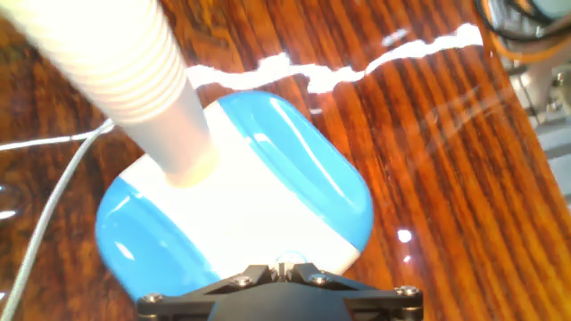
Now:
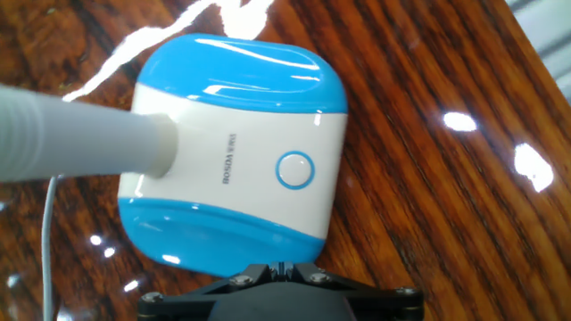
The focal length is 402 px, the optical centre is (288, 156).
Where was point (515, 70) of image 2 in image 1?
[545, 209]
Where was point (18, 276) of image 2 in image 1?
out of view
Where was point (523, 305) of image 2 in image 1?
out of view
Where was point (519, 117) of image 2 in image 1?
[545, 253]
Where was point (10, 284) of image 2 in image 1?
out of view
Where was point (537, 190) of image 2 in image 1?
out of view
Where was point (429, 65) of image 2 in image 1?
[471, 184]
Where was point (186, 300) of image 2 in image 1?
on the gripper
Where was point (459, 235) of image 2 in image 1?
out of view
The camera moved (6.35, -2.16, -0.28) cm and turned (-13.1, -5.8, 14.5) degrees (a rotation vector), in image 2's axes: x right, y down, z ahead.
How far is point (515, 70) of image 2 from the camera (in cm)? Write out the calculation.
Same point in image 1: (545, 209)
Lens distortion: small
Without the rotation = (545, 209) rotated by (13.1, 5.8, -14.5) degrees = (604, 40)
Shift in x = 604 - 515 = 89 px
Pixels from centre = 604 - 288 = 316 px
Depth = (focal length * move right - pixels from centre * move ahead) / shift = (402 * 6.35 - 316 * (-0.28)) / 89 = (2552.7 - (-88.48)) / 89 = 2641.18 / 89 = 29.7 cm
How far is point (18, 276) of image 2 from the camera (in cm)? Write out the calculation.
Same point in image 1: out of view, so can't triangulate
Depth by eye: about 32.9 cm
